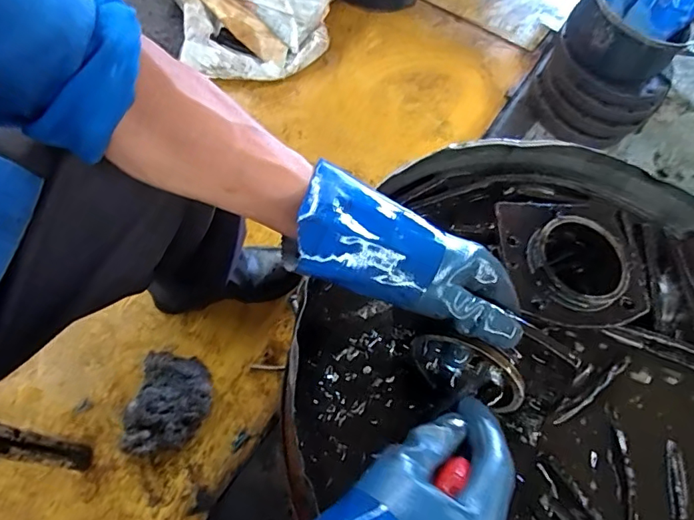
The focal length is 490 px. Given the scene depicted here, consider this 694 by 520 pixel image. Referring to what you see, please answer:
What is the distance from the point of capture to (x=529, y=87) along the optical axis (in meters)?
1.239

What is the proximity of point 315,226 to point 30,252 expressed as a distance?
27.0 centimetres

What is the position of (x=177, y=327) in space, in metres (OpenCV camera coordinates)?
(-0.310, 0.122, 0.883)

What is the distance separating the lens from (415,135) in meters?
1.210

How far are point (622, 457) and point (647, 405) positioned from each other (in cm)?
6.9

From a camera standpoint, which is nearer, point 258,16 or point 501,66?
point 258,16

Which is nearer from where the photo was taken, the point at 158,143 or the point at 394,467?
the point at 394,467

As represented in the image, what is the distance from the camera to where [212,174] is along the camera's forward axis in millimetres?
380

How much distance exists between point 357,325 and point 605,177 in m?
0.390

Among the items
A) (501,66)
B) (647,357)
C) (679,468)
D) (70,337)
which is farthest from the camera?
(501,66)

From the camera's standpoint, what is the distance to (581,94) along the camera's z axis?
3.652ft

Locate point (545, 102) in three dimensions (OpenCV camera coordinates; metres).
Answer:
(0.476, -0.382, 1.204)

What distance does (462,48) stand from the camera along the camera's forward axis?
1359 millimetres

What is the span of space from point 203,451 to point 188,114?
617 millimetres

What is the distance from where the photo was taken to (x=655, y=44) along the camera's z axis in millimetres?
960

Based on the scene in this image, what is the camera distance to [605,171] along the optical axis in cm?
65.1

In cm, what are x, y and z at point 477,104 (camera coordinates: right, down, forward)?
(32.9, -39.6, 125.5)

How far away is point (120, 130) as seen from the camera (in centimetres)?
35.8

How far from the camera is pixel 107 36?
319 millimetres

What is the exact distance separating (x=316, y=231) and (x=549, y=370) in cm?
32.8

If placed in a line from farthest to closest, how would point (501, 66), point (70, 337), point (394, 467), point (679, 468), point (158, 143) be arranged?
point (501, 66) → point (70, 337) → point (679, 468) → point (158, 143) → point (394, 467)

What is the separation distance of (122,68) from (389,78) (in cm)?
101.4
